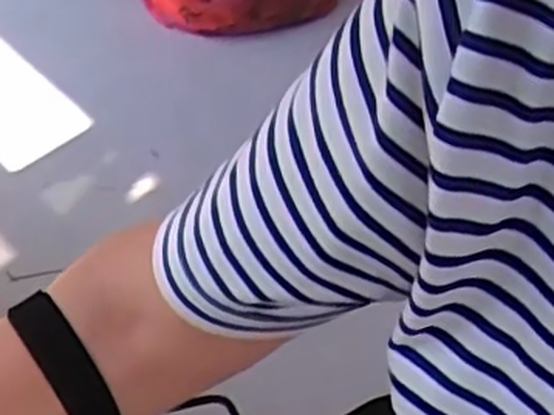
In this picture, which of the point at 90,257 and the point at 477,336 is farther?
the point at 90,257

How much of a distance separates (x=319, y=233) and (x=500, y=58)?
86 mm

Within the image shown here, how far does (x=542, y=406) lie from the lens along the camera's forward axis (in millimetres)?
284

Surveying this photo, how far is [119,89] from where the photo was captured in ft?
4.87

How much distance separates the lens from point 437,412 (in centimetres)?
30.4

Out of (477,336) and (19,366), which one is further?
(19,366)

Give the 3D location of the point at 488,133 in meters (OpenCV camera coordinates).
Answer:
(0.056, -0.020, 0.247)

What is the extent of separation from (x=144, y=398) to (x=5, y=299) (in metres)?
0.89

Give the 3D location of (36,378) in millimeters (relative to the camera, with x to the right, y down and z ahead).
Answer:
(-101, 72, 358)

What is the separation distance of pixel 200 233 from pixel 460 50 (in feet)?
0.43

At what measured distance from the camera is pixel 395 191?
270 millimetres

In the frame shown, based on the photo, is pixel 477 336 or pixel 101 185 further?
pixel 101 185

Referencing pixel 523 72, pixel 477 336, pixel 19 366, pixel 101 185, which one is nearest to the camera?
pixel 523 72

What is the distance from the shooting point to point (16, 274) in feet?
4.03

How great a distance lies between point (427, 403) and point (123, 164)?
1.17 m

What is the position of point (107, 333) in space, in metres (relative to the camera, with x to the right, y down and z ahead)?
(-0.072, 0.053, 0.365)

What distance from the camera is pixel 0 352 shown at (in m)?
0.36

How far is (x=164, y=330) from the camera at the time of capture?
1.191 feet

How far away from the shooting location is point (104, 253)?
14.86 inches

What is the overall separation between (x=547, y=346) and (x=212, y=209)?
12.5 centimetres

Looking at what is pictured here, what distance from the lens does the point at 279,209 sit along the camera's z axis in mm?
305

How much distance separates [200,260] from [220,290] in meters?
0.01

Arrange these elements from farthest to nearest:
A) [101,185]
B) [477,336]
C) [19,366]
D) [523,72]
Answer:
[101,185]
[19,366]
[477,336]
[523,72]
